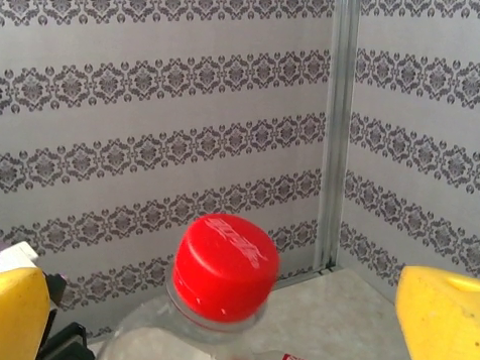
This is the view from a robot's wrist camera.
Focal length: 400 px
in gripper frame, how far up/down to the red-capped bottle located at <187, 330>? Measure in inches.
down: 1.3 inches

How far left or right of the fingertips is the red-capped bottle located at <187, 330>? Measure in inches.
left: 0.4 inches

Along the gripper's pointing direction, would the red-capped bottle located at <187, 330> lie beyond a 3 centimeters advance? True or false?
false

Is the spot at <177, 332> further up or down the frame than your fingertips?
down

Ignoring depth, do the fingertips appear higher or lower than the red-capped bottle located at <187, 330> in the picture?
higher

